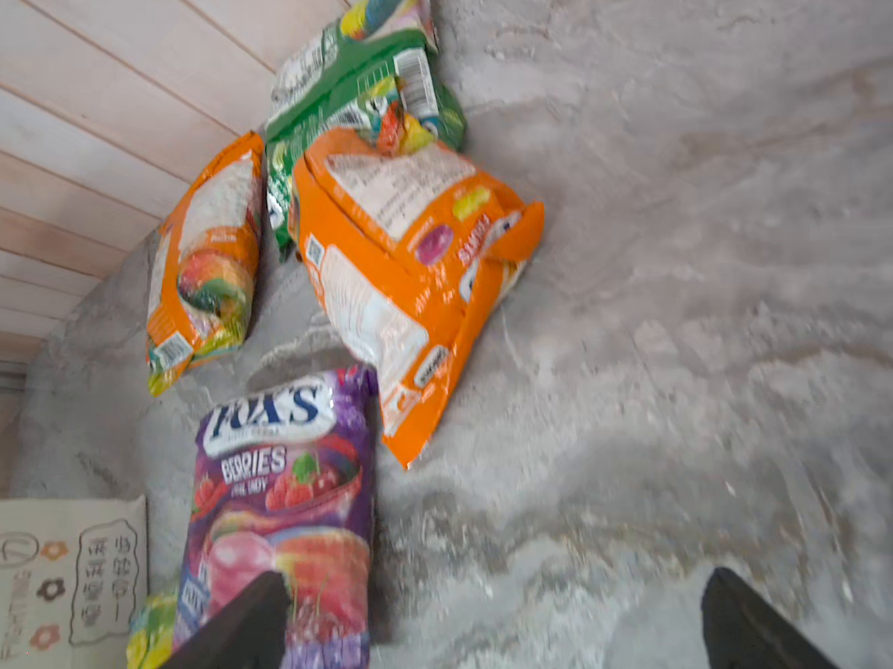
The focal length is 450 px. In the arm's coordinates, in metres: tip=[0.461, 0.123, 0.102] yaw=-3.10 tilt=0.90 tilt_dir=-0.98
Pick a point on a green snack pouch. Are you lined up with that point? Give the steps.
Green snack pouch: at (369, 54)
Spot straight below the gripper: (631, 545)
Gap right in the picture ≈ -0.116 m
Gap up in the picture ≈ 0.231 m
Picture right, in the arm's axes = (cos(yaw), sin(yaw)) = (cos(-3.10), sin(-3.10)) = (-0.999, -0.042)
Picture up, in the arm's axes = (-sin(yaw), cos(yaw)) = (0.042, -0.999)
Move = gap right × picture right + gap up × picture up = -0.116 × (-0.999, -0.042) + 0.231 × (0.042, -0.999) = (0.126, -0.226) m
New position = tip + move = (0.461, 0.123) + (0.126, -0.226) = (0.587, -0.103) m
Distance to move = √(0.126² + (-0.226)²) = 0.259 m
Lined up (within 0.02 m)? 0.259 ≥ 0.02, so no
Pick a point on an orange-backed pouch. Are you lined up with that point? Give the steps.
Orange-backed pouch: at (414, 235)
Spot straight below the gripper: (631, 545)
Gap right in the picture ≈ -0.066 m
Gap up in the picture ≈ 0.111 m
Picture right, in the arm's axes = (cos(yaw), sin(yaw)) = (cos(-3.10), sin(-3.10)) = (-0.999, -0.042)
Picture up, in the arm's axes = (-sin(yaw), cos(yaw)) = (0.042, -0.999)
Move = gap right × picture right + gap up × picture up = -0.066 × (-0.999, -0.042) + 0.111 × (0.042, -0.999) = (0.071, -0.108) m
New position = tip + move = (0.461, 0.123) + (0.071, -0.108) = (0.532, 0.015) m
Distance to move = √(0.071² + (-0.108)²) = 0.129 m
Lined up (within 0.02 m)? 0.129 ≥ 0.02, so no
